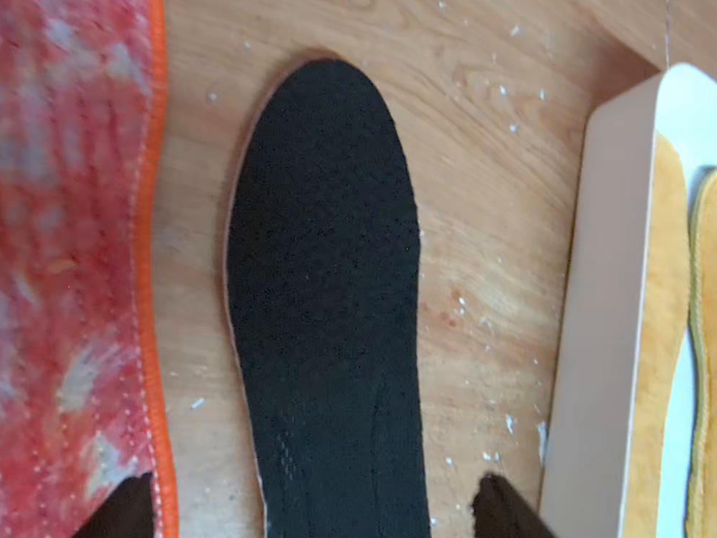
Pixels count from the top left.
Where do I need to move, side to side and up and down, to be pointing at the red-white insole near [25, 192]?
Go 8.4 cm to the left and 3.0 cm up.
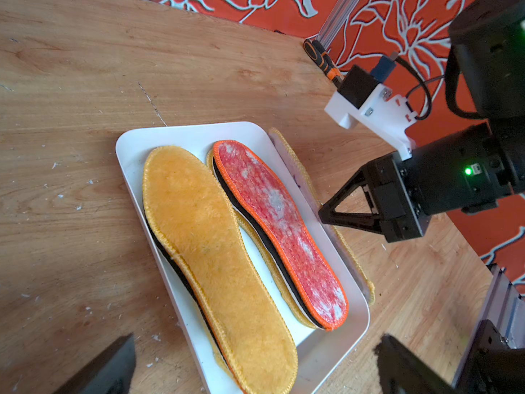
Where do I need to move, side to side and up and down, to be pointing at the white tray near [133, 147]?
Go 11.8 cm to the left and 3.1 cm up.
